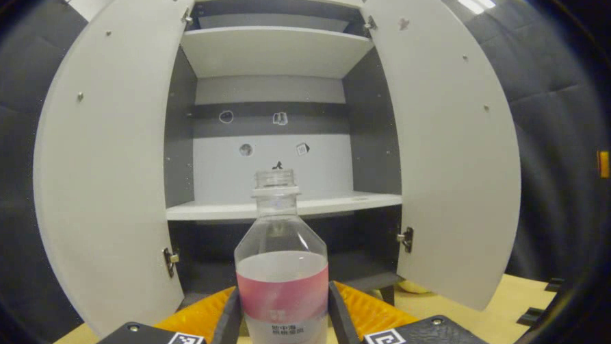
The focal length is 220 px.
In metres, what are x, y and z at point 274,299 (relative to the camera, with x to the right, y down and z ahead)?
(-0.015, 0.082, 0.104)

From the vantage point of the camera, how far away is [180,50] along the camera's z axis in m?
0.412

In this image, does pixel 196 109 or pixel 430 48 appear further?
pixel 196 109

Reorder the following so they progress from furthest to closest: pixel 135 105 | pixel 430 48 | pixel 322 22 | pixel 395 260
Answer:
1. pixel 322 22
2. pixel 395 260
3. pixel 430 48
4. pixel 135 105

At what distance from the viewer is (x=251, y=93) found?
2.179 ft

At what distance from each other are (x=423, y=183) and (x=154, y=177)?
497 mm

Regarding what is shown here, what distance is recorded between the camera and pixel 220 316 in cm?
9.2

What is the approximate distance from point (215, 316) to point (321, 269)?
0.071 meters

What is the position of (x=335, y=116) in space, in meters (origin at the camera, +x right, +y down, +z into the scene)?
(0.109, -0.218, 0.742)

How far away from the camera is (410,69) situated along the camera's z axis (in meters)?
0.377

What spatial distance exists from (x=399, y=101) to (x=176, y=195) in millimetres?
562

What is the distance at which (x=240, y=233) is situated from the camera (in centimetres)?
58.3

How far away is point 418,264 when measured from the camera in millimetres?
376

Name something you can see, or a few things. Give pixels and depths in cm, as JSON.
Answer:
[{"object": "cabinet", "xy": [271, 50], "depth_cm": 51.8}, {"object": "bottle", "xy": [282, 283], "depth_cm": 10.5}]

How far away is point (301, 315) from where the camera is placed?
107 millimetres

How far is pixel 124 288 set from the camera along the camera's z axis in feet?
0.527

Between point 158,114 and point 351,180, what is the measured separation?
2.041 feet

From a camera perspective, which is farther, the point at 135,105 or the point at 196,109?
the point at 196,109
